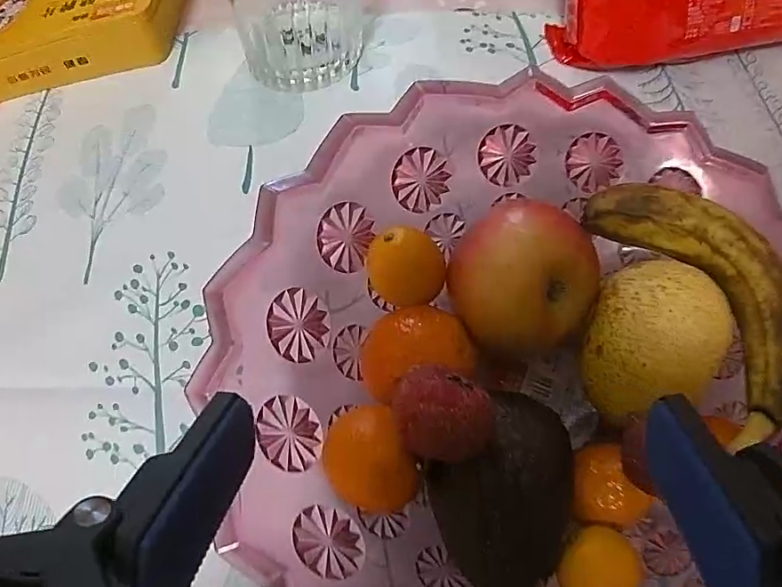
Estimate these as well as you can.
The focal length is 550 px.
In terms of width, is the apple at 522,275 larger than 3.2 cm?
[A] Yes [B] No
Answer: [A] Yes
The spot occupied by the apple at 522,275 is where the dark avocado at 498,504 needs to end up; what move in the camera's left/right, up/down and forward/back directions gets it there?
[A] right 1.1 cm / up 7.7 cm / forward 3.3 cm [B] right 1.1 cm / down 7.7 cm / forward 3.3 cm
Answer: [A] right 1.1 cm / up 7.7 cm / forward 3.3 cm
